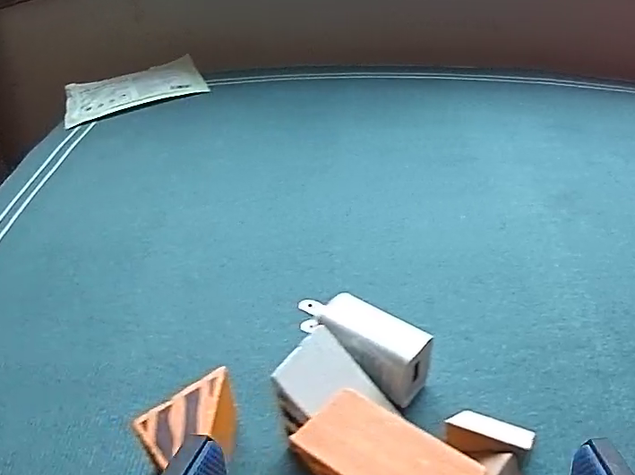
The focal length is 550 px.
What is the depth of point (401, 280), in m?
0.280
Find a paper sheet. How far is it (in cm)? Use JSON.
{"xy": [134, 92], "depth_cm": 47.5}
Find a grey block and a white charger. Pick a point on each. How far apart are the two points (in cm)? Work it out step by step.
Grey block: pixel (319, 374), depth ~ 18.7 cm
White charger: pixel (381, 343), depth ~ 20.6 cm
Gap across the image ~ 2.3 cm
Depth gap = 20.6 - 18.7 = 1.9 cm
Total distance = sqrt(gap across the image**2 + depth gap**2) = sqrt(2.3**2 + 1.9**2) = 3.0 cm
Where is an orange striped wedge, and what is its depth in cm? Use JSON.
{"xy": [189, 418], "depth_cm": 17.4}
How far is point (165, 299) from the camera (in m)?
0.263
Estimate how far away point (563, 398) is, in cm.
22.4
